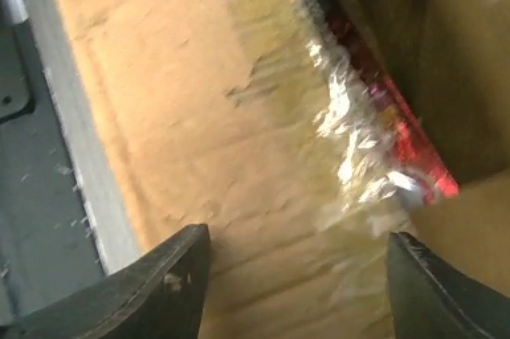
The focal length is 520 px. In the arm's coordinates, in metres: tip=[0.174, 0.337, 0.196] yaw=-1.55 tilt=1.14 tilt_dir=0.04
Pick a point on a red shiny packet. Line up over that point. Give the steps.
Red shiny packet: at (412, 141)
Where the gripper would land: (296, 246)
Gap right in the picture: about 0.057 m
Gap up in the picture: about 0.077 m
Picture right, in the arm's axes = (cos(yaw), sin(yaw)) = (cos(-1.55), sin(-1.55)) = (0.021, -1.000)
Picture up, in the arm's axes = (-sin(yaw), cos(yaw)) = (1.000, 0.021)
Move = gap right * picture right + gap up * picture up = 0.057 * (0.021, -1.000) + 0.077 * (1.000, 0.021) = (0.078, -0.055) m
Goal = tip + move = (0.174, 0.337) + (0.078, -0.055) = (0.252, 0.282) m
Length of the move = sqrt(0.078^2 + (-0.055)^2) = 0.095 m
Lined up to begin with (within 0.02 m)? 0.095 >= 0.02, so no
